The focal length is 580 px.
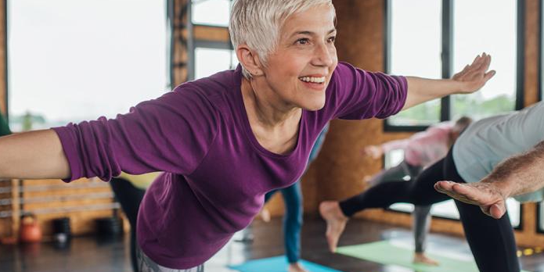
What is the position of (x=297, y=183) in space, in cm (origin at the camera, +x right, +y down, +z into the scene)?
(18, 33, 400)

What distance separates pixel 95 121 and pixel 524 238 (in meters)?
4.87

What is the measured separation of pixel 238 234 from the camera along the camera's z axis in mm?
5612

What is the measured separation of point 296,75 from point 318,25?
124mm

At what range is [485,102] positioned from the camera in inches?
220

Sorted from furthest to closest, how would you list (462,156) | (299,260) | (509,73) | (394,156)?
(394,156) > (509,73) > (299,260) > (462,156)

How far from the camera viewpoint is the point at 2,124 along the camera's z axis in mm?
2975

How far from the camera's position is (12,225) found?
218 inches

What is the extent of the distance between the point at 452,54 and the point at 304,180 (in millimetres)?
2493

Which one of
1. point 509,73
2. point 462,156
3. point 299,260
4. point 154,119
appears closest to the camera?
point 154,119

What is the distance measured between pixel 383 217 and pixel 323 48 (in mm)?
5439

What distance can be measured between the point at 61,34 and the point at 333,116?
486 centimetres

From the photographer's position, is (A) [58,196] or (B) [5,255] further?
(A) [58,196]

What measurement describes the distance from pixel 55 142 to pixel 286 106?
540 mm

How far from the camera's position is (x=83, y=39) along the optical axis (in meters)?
5.98

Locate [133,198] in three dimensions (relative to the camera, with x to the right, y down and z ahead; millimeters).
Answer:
(-593, 266, 2482)

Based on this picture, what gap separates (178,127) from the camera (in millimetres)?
1281

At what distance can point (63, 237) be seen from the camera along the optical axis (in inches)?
215

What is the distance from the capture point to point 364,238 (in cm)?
555

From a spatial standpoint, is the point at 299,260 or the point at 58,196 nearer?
the point at 299,260

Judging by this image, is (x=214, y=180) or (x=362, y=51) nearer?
(x=214, y=180)

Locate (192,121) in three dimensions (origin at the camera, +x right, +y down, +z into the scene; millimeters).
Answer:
(-179, -33, 1297)

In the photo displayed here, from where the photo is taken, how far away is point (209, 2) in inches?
259
